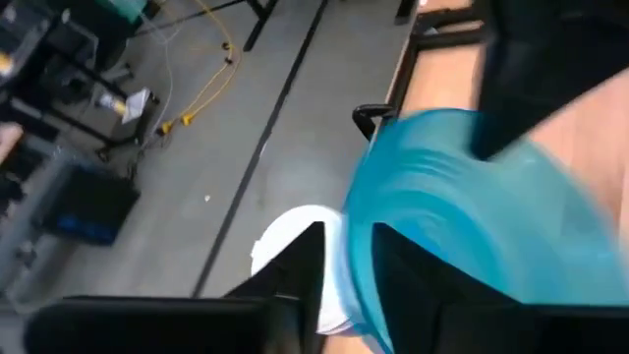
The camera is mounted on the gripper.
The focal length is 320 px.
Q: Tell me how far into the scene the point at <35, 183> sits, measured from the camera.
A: The depth is 2.225 m.
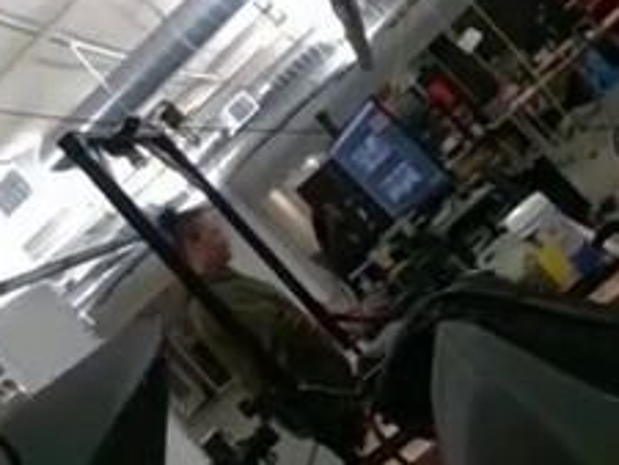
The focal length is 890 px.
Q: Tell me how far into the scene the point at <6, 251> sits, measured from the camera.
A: The depth is 5.269 m.
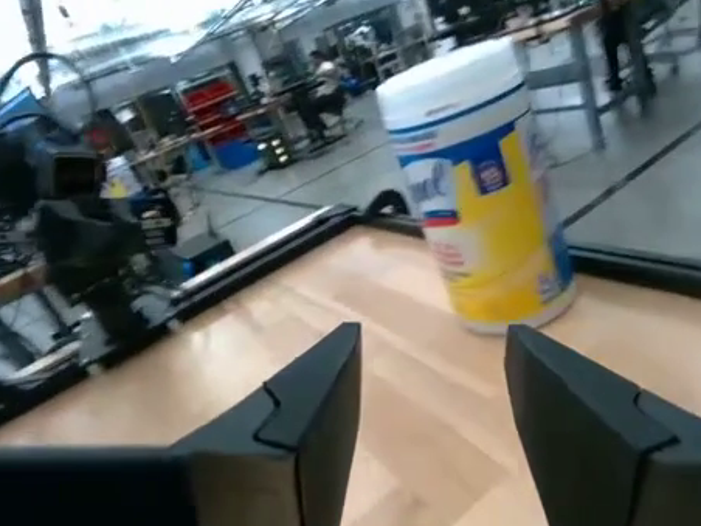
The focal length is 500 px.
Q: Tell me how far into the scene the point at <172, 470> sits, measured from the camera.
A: The depth is 0.036 m.
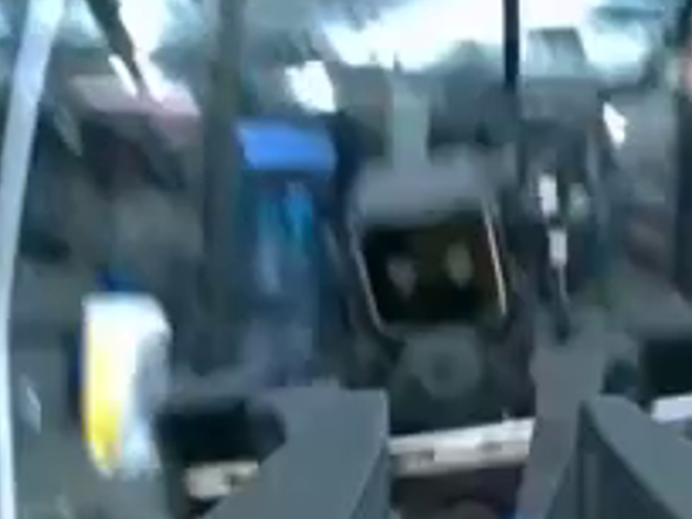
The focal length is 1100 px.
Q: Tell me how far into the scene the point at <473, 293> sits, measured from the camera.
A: The depth is 0.338 m.
